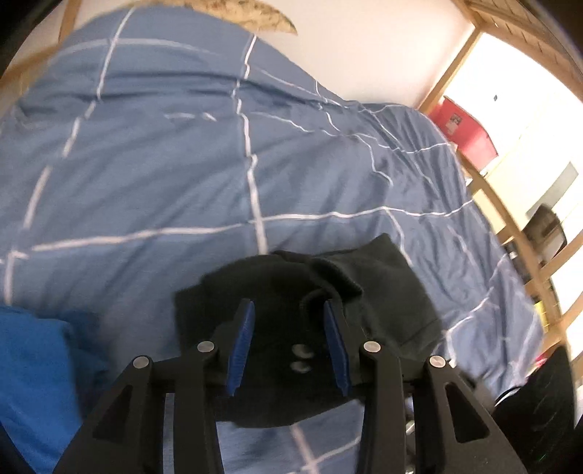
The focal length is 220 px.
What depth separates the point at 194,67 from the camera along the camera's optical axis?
1.122ft

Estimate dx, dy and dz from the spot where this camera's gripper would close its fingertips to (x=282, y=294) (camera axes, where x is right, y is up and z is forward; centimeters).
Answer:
(-0.5, -0.3, 5.3)

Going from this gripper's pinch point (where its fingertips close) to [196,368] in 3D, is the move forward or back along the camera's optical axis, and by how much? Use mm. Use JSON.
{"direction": "back", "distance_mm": 66}

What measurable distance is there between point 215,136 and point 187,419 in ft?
1.20

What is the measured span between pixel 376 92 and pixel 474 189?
69.9cm

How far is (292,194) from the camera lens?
1.008 feet

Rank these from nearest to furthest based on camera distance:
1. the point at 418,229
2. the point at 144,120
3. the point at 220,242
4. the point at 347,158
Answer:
the point at 220,242 → the point at 144,120 → the point at 347,158 → the point at 418,229

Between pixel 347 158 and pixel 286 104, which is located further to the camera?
pixel 286 104

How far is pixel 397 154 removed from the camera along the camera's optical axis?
2.193ft

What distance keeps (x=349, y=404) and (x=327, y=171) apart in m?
0.34

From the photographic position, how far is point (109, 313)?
15.7cm

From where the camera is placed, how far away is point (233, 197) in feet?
0.88

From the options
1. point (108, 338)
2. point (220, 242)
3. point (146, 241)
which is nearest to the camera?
point (108, 338)

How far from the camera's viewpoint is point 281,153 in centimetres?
35.4

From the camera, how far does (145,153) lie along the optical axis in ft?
0.81

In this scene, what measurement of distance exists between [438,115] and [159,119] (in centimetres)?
147.1

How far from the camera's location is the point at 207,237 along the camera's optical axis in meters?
0.23

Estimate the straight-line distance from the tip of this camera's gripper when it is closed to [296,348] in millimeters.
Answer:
76

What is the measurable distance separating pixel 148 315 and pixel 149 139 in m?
0.26

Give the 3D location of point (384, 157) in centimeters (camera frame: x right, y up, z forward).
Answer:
(27.5, 25.9, 56.5)

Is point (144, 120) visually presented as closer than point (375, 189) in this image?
Yes

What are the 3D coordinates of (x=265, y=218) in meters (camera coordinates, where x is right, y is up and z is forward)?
(-0.028, 0.035, 0.269)

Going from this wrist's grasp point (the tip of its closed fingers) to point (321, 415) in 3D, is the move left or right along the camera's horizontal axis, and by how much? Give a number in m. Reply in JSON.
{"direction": "right", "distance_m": 0.034}

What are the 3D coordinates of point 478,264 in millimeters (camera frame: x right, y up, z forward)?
(613, -54, 530)

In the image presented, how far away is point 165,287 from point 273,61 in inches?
25.09

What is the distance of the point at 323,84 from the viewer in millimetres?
817

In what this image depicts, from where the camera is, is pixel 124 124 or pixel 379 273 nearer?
pixel 379 273
